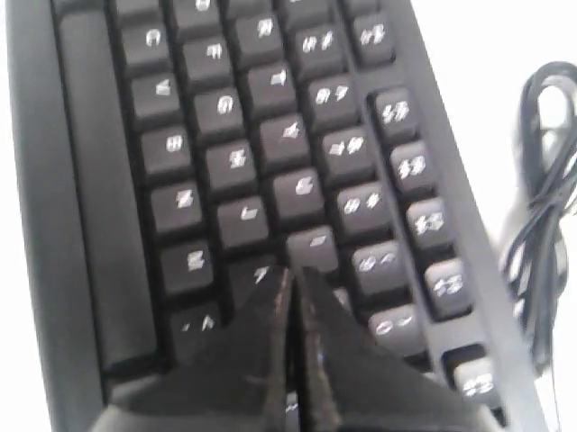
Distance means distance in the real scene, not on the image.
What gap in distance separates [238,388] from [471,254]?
0.10 m

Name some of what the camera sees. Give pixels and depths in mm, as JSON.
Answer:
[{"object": "keyboard", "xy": [226, 162], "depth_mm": 144}]

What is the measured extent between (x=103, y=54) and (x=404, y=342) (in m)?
0.14

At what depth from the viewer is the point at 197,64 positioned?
15.1 cm

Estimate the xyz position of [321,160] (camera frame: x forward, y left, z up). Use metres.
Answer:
(0.145, -0.011, 0.012)

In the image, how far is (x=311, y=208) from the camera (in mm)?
141

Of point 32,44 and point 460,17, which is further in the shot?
point 460,17

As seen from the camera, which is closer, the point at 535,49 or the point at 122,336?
the point at 122,336

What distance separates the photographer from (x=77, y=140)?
14.5 centimetres

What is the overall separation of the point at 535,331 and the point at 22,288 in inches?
6.67

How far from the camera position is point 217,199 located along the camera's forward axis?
0.468ft

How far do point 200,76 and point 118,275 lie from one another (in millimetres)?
70

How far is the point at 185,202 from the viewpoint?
140 mm

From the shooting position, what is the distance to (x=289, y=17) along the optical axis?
0.511 feet

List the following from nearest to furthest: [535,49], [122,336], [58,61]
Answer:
[122,336]
[58,61]
[535,49]

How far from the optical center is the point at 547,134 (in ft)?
0.57

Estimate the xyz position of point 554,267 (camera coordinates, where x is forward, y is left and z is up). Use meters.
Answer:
(0.154, -0.092, -0.024)

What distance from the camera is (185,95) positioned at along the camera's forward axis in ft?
0.49
